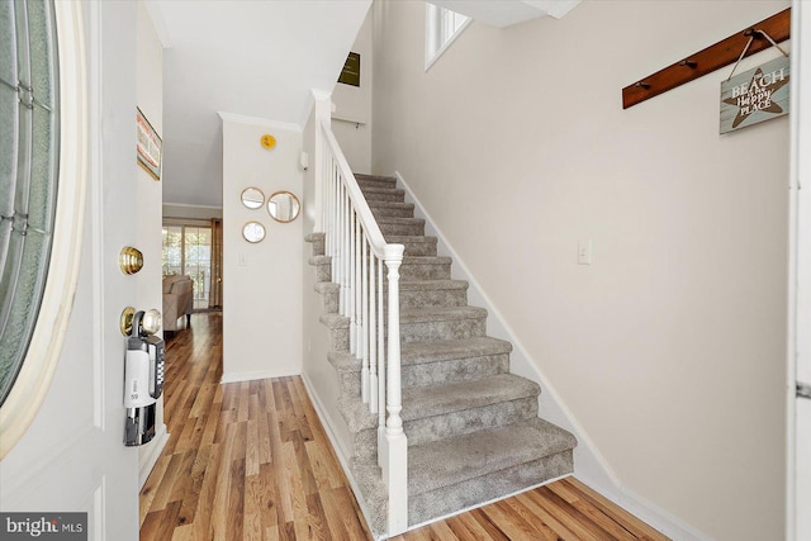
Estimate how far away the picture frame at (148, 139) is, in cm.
184.4
